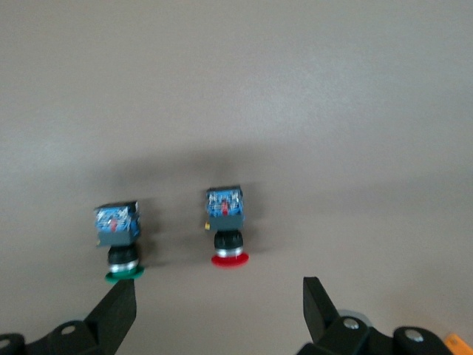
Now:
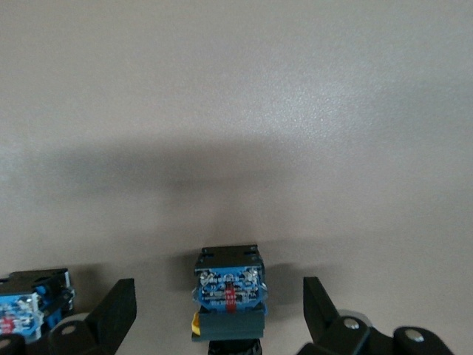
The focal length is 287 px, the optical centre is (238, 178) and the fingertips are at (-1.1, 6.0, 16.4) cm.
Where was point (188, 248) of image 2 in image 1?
[202, 187]
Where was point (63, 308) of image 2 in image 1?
[136, 221]
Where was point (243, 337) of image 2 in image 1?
[232, 229]
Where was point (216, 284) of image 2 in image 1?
[217, 201]
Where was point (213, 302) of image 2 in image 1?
[216, 210]
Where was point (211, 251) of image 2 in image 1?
[214, 187]
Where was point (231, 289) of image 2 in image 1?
[225, 203]
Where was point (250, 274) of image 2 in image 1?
[234, 194]
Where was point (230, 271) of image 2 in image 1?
[224, 193]
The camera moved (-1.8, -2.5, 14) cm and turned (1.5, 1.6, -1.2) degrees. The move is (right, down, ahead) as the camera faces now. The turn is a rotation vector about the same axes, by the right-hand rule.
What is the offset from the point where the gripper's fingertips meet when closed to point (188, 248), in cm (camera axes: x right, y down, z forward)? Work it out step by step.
Same point in image 1: (202, 187)
Lens distortion: small
Corrected for the turn = (202, 187) rotated by (-1.5, -1.6, 1.2) degrees = (194, 194)
Disparity in y = 194 - 248 = -54 px
Pixels from centre = 194 - 178 = 16 px
Depth = (focal length * move down - pixels from centre * move ahead) / disparity = (287 * (-2.5) - 16 * 14) / (-54) = (-717.5 - 224) / (-54) = -941.5 / (-54) = 17.4 cm
Right of the camera = (x - centre x) * depth / focal length = (188 - 238) * 17.4 / 287 = -3.0 cm
Down from the camera = (y - centre y) * depth / focal length = (248 - 178) * 17.4 / 287 = 4.2 cm
From the fingertips = (right, down, depth) - fingertips = (-3.0, 4.2, 17.4) - (-1.1, 6.0, 16.4) = (-1.9, -1.8, 1.0) cm
Would closing now pinch that exact spot? maybe
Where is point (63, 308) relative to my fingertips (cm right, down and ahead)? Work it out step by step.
Same point in image 1: (136, 221)
Lens distortion: small
Corrected for the turn = (136, 221) rotated by (-1.5, -1.6, 1.2) degrees = (125, 227)
Disparity in y = 227 - 308 = -81 px
Pixels from centre = 227 - 178 = 49 px
Depth = (focal length * move down - pixels from centre * move ahead) / disparity = (287 * (-2.5) - 49 * 14) / (-81) = (-717.5 - 686) / (-81) = -1403.5 / (-81) = 17.3 cm
Right of the camera ≈ -10.7 cm
Down from the camera ≈ 7.9 cm
From the fingertips = (right, down, depth) - fingertips = (-10.7, 7.9, 17.3) - (-1.1, 6.0, 16.4) = (-9.6, 1.9, 0.9) cm
Would closing now pinch that exact spot? no
